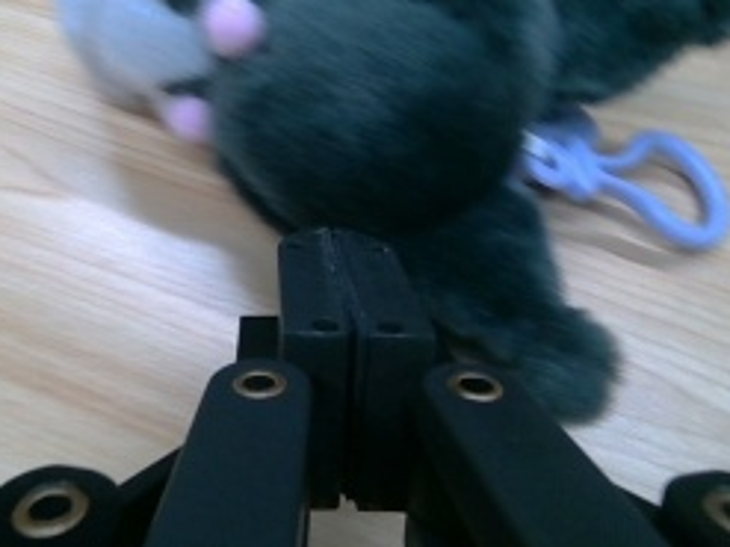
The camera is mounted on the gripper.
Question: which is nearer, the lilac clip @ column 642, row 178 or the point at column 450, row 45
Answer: Should be the point at column 450, row 45.

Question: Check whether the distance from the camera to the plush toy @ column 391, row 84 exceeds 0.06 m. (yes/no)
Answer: Yes

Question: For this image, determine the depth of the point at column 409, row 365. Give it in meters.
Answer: About 0.076 m.

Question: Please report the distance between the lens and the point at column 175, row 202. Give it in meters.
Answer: 0.137 m, roughly.

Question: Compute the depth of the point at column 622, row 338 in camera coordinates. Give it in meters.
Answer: Around 0.134 m.

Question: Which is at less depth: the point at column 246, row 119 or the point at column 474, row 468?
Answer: The point at column 474, row 468 sits closer.

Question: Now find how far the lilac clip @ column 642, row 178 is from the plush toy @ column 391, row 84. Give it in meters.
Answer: They're about 0.078 m apart.

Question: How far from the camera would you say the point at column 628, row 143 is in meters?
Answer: About 0.156 m.

